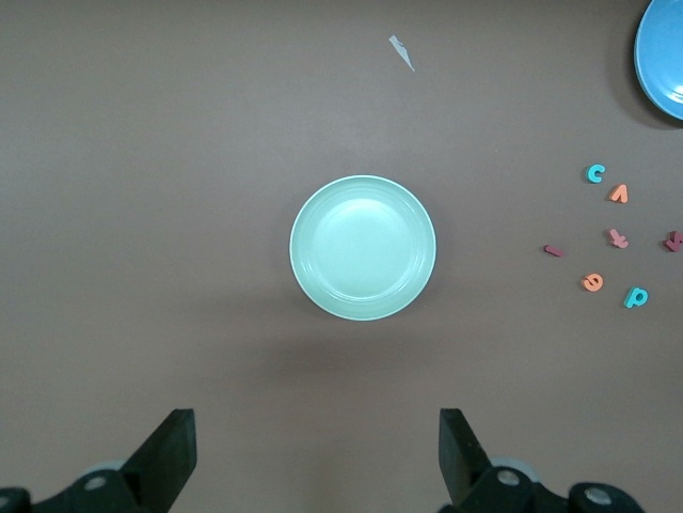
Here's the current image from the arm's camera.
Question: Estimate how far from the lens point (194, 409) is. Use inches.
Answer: 24.2 inches.

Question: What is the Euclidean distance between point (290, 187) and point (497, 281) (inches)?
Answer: 12.7 inches.

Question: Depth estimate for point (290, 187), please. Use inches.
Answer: 22.5 inches.

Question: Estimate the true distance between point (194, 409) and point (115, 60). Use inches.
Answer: 19.6 inches.

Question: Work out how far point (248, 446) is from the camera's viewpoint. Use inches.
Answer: 24.5 inches.

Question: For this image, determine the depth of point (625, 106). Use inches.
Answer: 22.2 inches.

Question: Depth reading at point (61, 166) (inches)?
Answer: 22.1 inches.

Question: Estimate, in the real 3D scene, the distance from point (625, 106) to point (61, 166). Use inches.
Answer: 30.7 inches.

